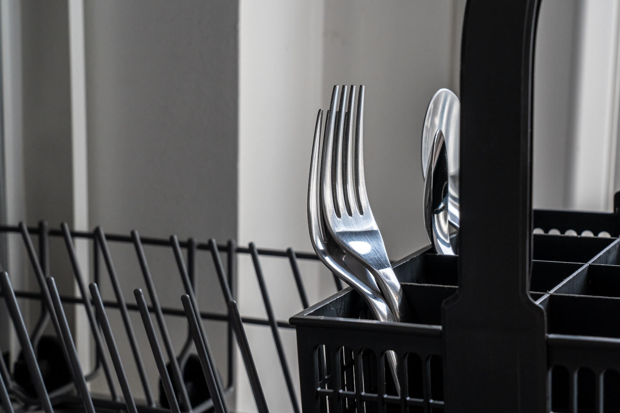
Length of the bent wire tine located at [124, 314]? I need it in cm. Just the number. 10
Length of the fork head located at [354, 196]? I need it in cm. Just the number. 8
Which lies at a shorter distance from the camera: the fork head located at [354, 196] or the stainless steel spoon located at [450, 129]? fork head
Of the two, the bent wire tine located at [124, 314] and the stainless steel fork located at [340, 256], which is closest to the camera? stainless steel fork
